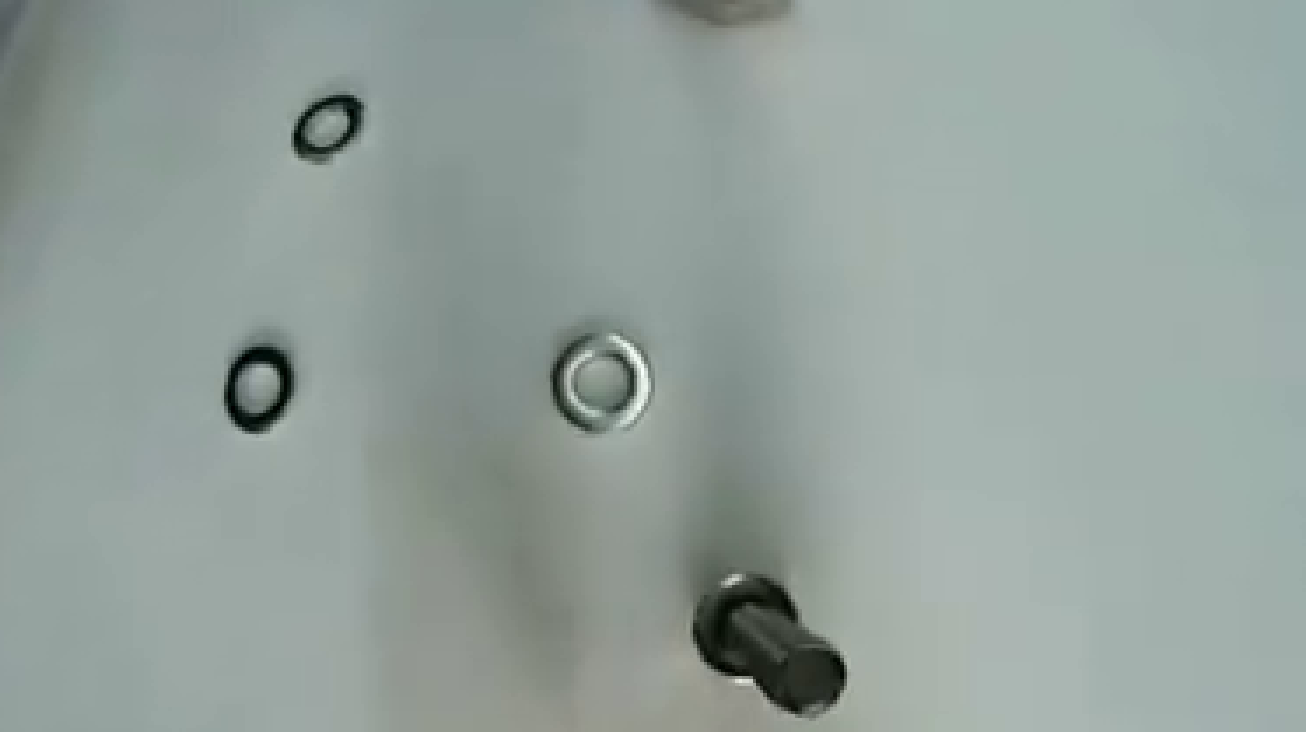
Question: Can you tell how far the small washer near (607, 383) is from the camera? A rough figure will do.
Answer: 14 centimeters.

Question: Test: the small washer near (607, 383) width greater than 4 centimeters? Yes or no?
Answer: No.

